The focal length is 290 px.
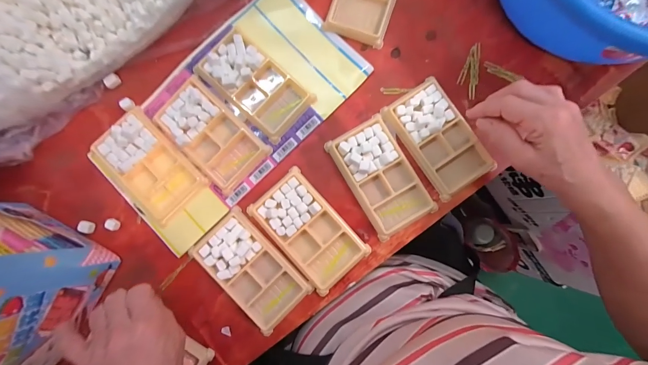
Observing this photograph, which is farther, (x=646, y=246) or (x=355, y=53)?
(x=355, y=53)

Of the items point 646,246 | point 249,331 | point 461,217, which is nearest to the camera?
point 646,246

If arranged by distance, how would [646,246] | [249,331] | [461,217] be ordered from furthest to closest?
1. [461,217]
2. [249,331]
3. [646,246]

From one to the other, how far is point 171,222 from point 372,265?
0.826ft

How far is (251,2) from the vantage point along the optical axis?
0.381m

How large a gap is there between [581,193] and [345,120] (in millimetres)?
246

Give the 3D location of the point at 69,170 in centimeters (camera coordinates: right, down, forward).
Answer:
(-32.1, -1.5, 36.8)

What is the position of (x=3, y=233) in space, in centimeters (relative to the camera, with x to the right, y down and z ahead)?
(-33.8, 5.4, 30.9)

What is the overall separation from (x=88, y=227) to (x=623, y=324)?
60.0cm

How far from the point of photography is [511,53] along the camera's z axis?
0.376 m

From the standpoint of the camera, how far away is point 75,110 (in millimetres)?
380

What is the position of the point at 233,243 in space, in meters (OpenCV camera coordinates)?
(-0.109, 0.074, 0.352)

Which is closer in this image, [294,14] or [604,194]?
[604,194]

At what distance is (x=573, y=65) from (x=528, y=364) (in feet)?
1.220

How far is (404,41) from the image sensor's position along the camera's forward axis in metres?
0.380

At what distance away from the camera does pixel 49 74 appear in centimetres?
33.7

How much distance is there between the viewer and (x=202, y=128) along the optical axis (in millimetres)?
358

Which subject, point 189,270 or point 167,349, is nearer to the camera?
point 167,349

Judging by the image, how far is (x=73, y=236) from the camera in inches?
13.39

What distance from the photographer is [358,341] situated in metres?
0.302

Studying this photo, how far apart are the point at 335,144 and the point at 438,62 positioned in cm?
17.5

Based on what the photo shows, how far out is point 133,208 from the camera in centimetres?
36.1

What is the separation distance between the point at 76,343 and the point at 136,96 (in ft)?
0.930
